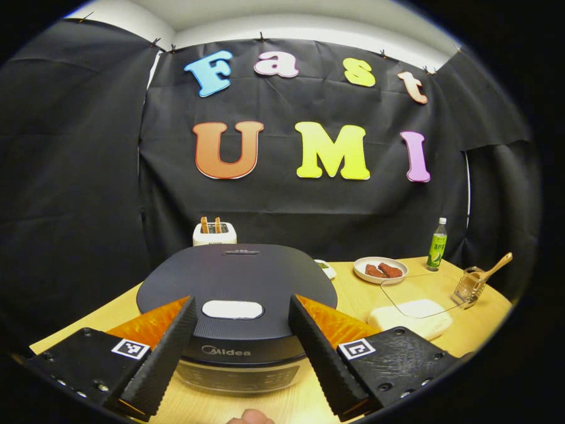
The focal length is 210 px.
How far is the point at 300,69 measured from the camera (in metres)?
0.784

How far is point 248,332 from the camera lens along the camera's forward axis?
0.122 metres

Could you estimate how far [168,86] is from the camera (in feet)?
2.386

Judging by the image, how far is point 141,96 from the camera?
0.646 m

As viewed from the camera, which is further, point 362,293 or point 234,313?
point 362,293

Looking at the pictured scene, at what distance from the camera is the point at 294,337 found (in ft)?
0.402

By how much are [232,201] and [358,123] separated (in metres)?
0.745

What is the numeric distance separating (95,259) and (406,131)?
160.2cm

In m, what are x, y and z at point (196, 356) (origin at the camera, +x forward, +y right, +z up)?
(0.114, -0.065, -0.138)

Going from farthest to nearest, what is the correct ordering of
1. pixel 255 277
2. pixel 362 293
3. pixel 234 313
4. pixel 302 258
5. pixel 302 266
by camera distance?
pixel 362 293 > pixel 302 258 > pixel 302 266 > pixel 255 277 > pixel 234 313

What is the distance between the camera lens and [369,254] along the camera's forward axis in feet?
3.019

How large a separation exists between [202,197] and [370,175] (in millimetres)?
777

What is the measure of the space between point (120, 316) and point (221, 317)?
0.336 m

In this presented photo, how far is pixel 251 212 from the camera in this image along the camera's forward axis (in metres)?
0.850

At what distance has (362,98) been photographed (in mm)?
829

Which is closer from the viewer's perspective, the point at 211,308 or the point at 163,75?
the point at 211,308

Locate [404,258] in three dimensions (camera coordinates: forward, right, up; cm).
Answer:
(92.1, 67.1, -27.4)

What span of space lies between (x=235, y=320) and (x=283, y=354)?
2.06 inches

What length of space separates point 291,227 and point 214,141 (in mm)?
552

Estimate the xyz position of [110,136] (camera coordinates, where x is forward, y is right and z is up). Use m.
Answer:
(0.550, -0.695, 0.368)

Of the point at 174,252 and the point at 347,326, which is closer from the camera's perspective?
the point at 347,326

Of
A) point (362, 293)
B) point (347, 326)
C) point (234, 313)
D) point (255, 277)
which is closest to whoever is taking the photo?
point (347, 326)

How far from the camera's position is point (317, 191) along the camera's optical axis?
877 mm
